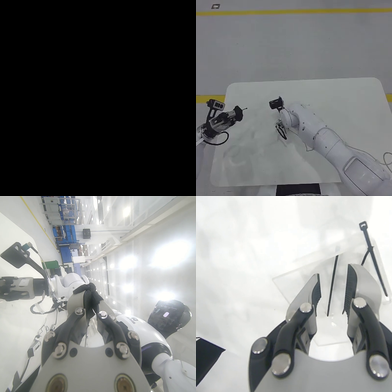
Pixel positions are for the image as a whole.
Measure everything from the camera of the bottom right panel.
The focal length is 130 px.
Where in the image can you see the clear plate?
[390, 318]

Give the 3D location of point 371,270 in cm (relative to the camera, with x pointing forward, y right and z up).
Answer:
(11.5, 7.9, 2.4)

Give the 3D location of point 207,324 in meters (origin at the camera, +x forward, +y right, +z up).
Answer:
(0.317, -0.155, -0.052)

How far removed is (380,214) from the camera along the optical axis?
85mm

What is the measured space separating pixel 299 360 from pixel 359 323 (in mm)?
39

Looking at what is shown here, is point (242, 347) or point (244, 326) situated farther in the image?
point (242, 347)

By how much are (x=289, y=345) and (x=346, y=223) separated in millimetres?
107

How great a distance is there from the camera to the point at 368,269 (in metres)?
0.116

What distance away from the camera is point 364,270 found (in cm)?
9.1

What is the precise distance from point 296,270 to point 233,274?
0.324 feet

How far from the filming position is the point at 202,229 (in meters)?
0.186

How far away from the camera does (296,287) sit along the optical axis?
17.5 centimetres

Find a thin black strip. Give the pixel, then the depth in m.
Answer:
(331, 286), 0.149 m

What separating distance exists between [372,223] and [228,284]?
0.215m

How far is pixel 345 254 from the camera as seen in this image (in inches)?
4.70

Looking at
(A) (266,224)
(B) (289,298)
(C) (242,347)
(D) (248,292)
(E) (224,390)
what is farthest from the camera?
(E) (224,390)

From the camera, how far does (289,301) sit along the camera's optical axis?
0.639 ft

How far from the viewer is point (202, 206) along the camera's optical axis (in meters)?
0.167

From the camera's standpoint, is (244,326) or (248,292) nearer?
(248,292)
